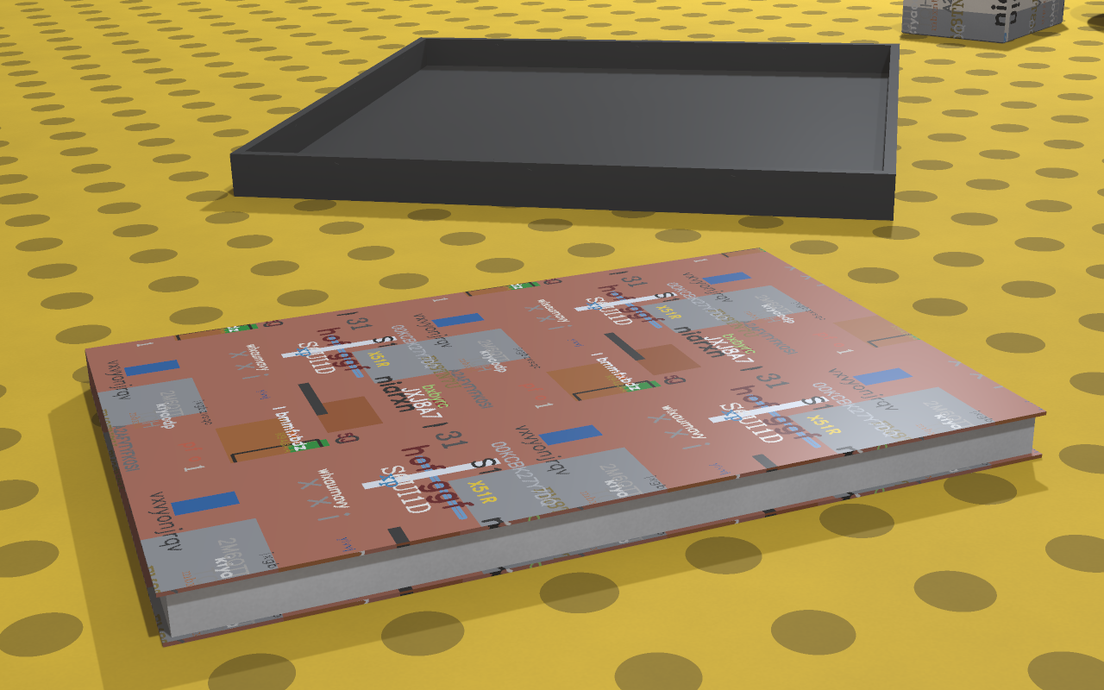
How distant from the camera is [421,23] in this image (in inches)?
39.94

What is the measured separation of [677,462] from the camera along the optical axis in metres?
0.355

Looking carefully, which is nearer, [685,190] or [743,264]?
[743,264]

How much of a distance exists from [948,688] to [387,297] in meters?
0.265

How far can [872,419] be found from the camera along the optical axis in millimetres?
375

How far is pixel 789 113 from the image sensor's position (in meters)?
0.729

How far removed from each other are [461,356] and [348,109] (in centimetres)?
34.9

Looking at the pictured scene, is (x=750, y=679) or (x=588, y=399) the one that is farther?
(x=588, y=399)

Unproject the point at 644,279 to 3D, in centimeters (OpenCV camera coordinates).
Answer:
(2.9, -2.0, 47.7)

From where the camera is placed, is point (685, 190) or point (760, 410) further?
point (685, 190)

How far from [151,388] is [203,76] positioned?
497 mm

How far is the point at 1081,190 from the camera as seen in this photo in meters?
0.605

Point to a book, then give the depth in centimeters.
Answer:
(517, 432), 37.3 centimeters

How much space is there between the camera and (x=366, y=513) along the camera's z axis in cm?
33.5

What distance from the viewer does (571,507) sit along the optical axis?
335 mm

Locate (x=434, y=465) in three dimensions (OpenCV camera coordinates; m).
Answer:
(-0.028, 0.028, 0.357)

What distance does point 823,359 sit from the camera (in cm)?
41.2

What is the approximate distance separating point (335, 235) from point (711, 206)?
0.472 feet
